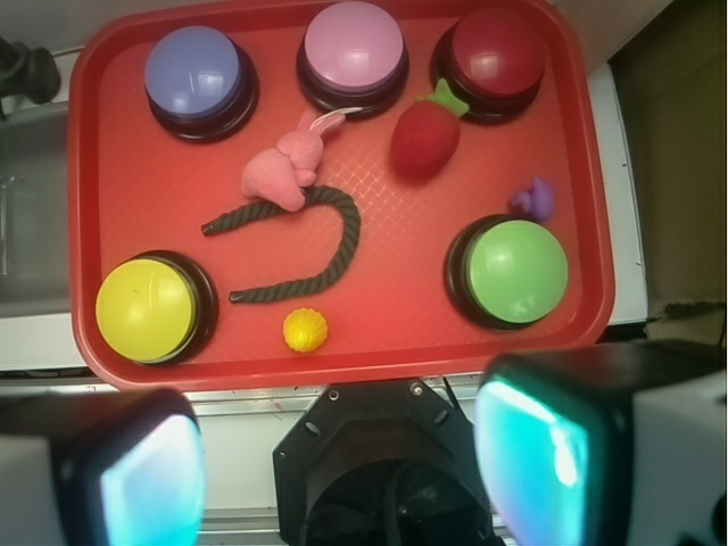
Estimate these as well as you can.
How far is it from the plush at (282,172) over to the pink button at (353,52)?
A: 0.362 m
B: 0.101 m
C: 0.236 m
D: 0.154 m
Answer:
B
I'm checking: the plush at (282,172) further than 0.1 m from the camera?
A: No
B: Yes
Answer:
B
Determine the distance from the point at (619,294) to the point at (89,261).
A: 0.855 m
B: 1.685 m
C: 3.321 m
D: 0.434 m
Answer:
D
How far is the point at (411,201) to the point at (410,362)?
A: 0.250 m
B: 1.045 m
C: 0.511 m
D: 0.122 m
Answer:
D
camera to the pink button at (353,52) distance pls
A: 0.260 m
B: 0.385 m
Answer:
A
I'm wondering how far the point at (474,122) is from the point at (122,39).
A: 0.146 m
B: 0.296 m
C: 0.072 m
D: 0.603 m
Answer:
B
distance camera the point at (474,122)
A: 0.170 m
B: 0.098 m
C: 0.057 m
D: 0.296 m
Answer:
D
